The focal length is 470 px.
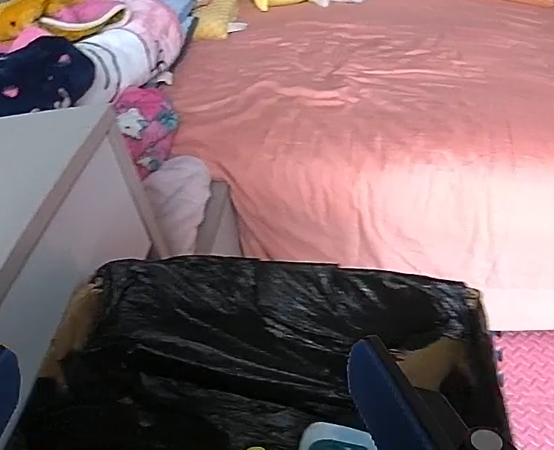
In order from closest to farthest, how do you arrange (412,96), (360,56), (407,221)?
(407,221) < (412,96) < (360,56)

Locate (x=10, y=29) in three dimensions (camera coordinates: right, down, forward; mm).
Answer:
(-462, -357, 681)

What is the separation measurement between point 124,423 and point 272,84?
0.77 m

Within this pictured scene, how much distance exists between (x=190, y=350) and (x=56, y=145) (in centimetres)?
22.1

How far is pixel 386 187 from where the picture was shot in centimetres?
79.0

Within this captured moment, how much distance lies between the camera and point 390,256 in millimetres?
858

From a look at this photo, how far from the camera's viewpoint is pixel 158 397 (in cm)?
41.0

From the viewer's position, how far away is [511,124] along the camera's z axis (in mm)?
803

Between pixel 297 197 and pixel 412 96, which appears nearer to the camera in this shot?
pixel 297 197

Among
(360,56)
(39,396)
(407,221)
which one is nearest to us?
(39,396)

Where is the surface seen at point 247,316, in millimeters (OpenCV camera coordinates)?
(-23, 75, 376)

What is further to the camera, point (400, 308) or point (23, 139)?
point (23, 139)

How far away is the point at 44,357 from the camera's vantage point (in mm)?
315

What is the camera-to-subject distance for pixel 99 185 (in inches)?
15.62

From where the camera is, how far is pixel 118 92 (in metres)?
0.79

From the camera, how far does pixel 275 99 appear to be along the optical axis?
92.4cm

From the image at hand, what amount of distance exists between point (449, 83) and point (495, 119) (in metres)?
0.15

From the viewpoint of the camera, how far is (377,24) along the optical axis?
1172mm

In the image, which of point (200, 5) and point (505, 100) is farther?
point (200, 5)

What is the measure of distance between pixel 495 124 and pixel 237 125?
49.9 centimetres

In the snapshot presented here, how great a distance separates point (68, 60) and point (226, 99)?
391 mm

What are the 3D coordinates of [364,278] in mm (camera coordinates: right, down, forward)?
(66, 39, 340)

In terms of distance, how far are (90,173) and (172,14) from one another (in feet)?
2.56
